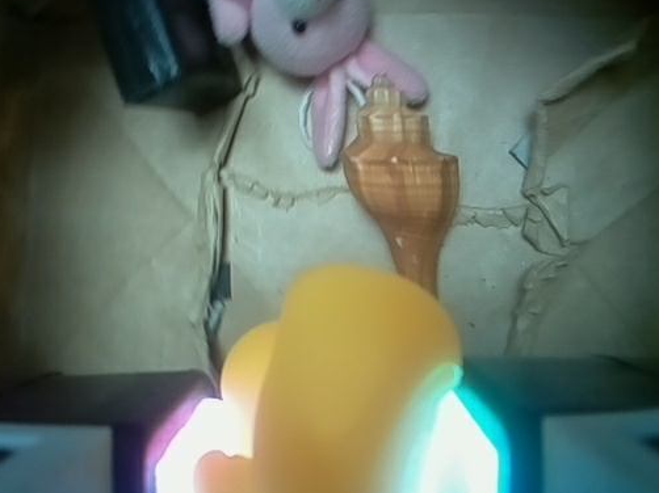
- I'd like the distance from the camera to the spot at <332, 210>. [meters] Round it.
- around 0.16 meters
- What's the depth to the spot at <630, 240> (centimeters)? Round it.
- around 14 centimeters
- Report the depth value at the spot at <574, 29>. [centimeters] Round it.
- around 14 centimeters
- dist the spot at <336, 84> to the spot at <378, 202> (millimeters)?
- around 42 millimeters
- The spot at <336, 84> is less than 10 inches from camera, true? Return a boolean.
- true
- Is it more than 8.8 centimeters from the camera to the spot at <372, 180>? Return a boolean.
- true
